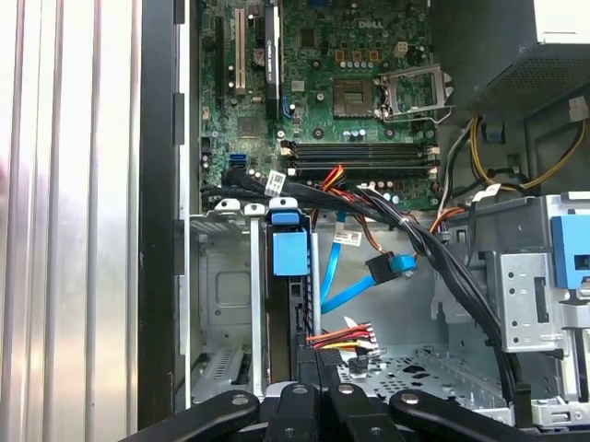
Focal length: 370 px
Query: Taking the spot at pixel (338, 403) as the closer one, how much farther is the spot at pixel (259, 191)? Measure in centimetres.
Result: 19.7
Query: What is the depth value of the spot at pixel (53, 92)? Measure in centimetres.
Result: 38.2
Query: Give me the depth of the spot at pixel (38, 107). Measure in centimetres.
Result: 38.0
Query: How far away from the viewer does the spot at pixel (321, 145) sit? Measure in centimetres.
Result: 36.9
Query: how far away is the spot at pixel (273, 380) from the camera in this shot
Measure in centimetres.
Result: 22.1
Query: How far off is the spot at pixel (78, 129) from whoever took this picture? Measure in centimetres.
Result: 38.1
